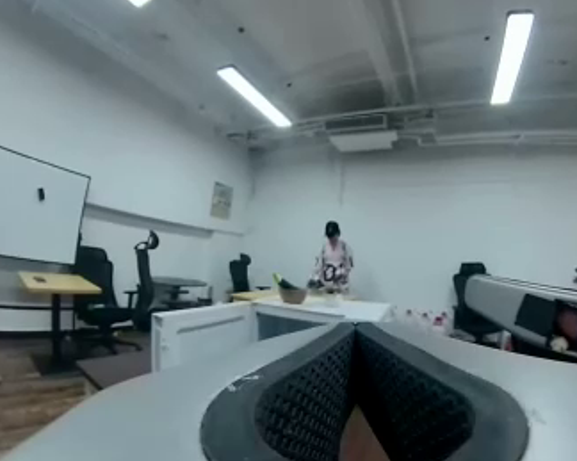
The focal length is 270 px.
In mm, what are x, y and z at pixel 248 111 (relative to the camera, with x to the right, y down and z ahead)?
(-686, -1865, 4056)

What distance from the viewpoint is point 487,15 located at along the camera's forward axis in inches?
67.97

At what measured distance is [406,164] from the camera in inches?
145.13

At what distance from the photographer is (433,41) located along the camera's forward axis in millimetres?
2292

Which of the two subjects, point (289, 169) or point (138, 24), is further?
point (289, 169)

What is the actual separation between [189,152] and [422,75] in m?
3.506

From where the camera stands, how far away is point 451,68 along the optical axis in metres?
2.635

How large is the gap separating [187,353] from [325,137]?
4.324 metres

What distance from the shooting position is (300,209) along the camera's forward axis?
4541 millimetres

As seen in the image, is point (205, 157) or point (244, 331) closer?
point (244, 331)

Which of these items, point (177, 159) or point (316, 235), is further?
point (316, 235)

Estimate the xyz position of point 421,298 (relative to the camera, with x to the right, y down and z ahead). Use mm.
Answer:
(1781, 983, 3402)

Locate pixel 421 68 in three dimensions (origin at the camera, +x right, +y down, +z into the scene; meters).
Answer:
(1.635, -2.068, 2.760)

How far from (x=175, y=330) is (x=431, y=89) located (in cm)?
404.4

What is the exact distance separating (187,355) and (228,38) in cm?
302.1

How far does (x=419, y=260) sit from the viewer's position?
11.379 ft

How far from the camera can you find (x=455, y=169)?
3.303 m

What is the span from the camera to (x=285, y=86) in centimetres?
350.9

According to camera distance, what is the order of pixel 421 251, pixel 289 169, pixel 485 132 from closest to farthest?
1. pixel 485 132
2. pixel 421 251
3. pixel 289 169

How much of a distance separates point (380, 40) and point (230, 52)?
1.632 m

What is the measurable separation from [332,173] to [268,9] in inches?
104.17

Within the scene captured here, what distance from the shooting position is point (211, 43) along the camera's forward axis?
7.924 ft

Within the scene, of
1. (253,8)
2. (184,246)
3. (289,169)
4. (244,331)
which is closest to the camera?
(244,331)
